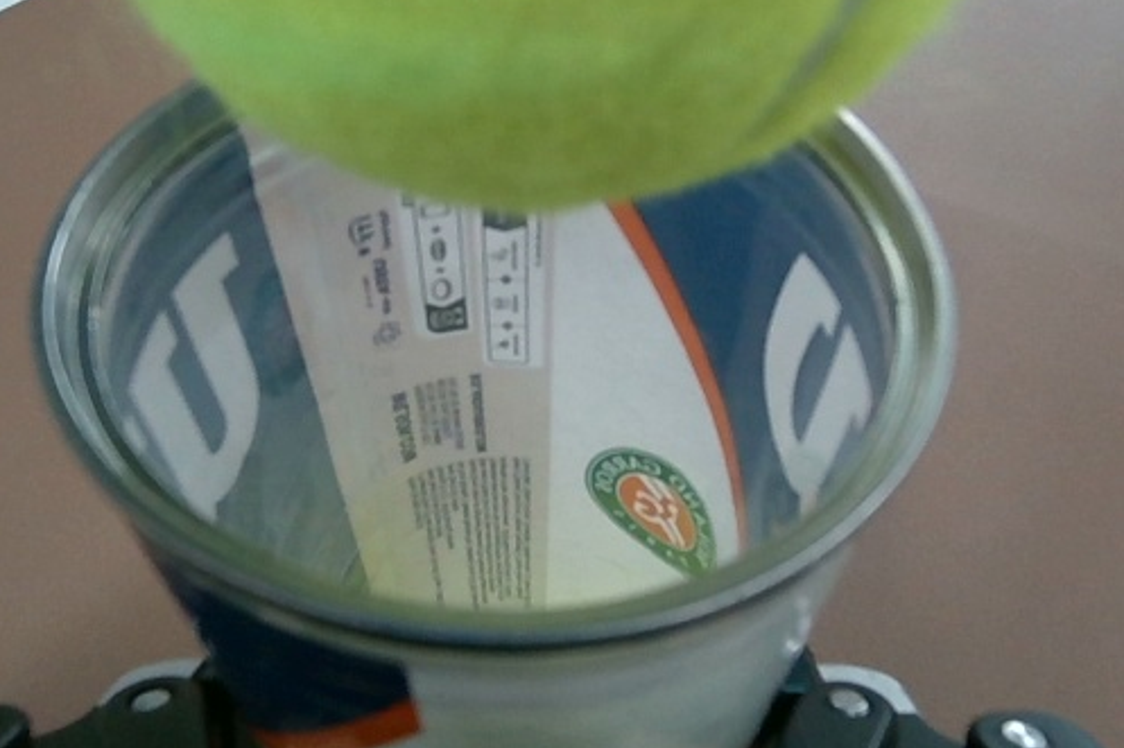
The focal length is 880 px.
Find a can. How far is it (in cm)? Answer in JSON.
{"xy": [498, 493], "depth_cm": 20.6}
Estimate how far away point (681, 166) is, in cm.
9.0
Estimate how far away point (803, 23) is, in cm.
7.9
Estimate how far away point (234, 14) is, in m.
0.076
